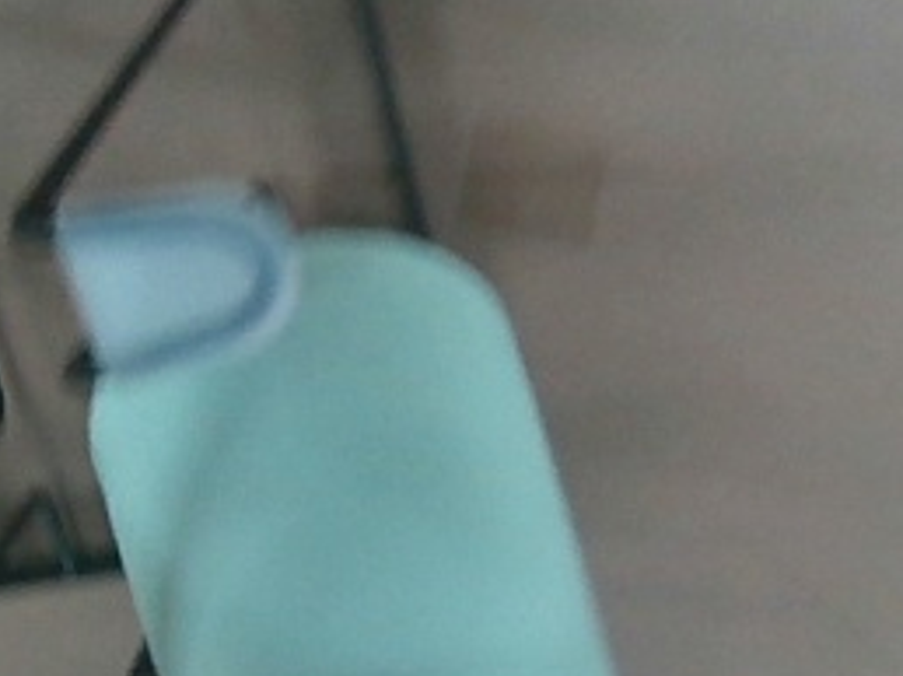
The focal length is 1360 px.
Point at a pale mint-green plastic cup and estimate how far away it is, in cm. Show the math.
Position in the image: (365, 579)
Edges: (152, 648), (570, 516)
Size in the image = sqrt((570 - 152)^2 + (648 - 516)^2) = 438 px
Physical size ≈ 7.1 cm
Depth = focal length * physical size / size in the image = 1360 * 7.1 / 438 = 22.0 cm
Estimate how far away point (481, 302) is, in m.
0.247
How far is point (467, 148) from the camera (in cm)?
29.3
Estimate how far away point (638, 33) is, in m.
0.281
